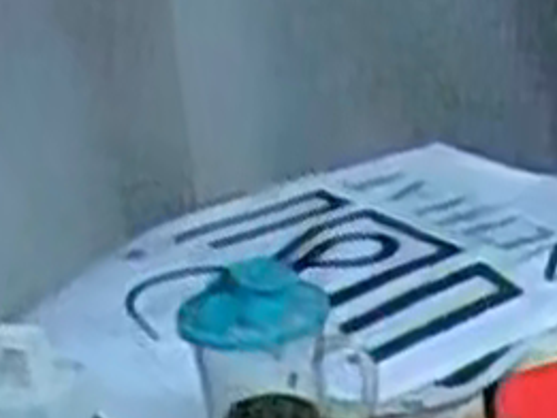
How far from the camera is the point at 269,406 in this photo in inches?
34.42

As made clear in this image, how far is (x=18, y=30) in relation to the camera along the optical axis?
109.3 cm

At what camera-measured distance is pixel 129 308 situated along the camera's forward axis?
3.627ft

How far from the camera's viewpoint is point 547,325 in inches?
41.88

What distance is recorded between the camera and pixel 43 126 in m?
1.171

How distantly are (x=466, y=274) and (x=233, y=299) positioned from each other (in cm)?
31.2

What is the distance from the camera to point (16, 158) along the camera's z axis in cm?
118.1

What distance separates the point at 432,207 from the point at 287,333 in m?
0.377

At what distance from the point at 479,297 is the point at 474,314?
18 millimetres

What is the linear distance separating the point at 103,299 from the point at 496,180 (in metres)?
0.316

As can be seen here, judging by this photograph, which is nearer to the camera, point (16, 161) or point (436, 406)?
point (436, 406)

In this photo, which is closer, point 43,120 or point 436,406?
point 436,406

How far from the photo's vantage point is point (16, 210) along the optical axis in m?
1.210

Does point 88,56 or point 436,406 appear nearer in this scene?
point 436,406

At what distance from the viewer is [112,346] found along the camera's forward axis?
3.586 feet

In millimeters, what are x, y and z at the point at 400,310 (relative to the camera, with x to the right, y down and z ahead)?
(79, 66, 1082)

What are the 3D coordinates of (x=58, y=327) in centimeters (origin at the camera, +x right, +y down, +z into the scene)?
(-14.3, 7.8, 111.1)

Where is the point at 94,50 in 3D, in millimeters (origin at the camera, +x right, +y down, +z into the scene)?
(-128, -111, 1200)

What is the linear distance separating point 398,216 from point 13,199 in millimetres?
269

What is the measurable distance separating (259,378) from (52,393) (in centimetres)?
11.1

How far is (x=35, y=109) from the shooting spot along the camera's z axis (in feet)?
3.792
